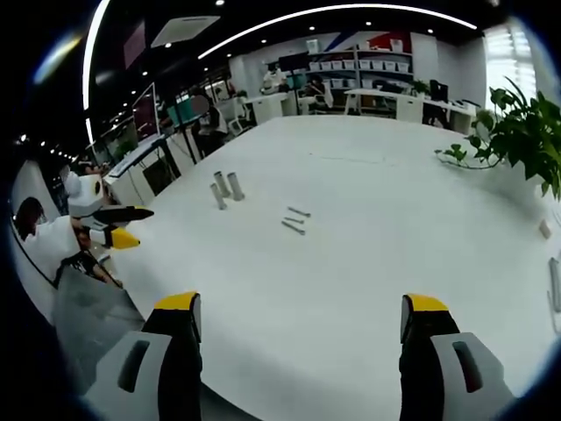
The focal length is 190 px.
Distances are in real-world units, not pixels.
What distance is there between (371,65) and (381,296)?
18.337ft

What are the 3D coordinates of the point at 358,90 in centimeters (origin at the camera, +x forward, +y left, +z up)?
(263.2, -118.2, 221.5)

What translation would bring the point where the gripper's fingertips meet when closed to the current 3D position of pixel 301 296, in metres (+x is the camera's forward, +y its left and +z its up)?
(0.097, -0.008, -0.044)

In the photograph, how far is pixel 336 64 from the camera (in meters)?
3.859

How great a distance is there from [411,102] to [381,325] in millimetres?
2928

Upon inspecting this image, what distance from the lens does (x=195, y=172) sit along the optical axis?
0.618 m

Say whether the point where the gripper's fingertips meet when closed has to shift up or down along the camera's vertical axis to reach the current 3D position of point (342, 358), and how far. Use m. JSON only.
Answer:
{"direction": "down", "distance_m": 0.095}

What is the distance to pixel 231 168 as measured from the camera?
0.564m

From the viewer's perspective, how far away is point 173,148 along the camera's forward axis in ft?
5.510

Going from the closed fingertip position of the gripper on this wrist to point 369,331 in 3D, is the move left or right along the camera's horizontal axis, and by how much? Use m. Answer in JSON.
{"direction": "right", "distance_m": 0.086}

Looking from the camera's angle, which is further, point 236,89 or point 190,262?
point 236,89

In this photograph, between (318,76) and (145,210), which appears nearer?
(145,210)

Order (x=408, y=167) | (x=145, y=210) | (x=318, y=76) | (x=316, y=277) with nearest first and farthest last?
(x=316, y=277) < (x=145, y=210) < (x=408, y=167) < (x=318, y=76)

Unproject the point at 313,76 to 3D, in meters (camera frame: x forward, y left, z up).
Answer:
(4.381, -0.634, 4.091)

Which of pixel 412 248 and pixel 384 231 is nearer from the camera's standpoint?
pixel 412 248

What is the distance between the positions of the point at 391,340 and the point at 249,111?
3.881 m

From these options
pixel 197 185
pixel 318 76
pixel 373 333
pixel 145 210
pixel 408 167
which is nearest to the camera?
pixel 373 333

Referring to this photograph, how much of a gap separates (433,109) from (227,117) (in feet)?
12.277

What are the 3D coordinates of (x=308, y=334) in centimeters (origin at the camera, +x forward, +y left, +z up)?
(18.2, -1.9, -13.9)

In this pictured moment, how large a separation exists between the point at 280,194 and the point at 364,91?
3249 mm

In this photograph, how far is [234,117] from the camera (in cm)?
262.2

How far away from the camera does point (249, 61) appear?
4.227 metres

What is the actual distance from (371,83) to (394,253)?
5452 mm

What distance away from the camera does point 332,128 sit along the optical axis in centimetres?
73.6

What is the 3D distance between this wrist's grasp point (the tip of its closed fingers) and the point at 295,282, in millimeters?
118

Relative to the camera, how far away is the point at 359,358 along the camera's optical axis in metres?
0.148

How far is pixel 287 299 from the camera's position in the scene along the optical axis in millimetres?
222
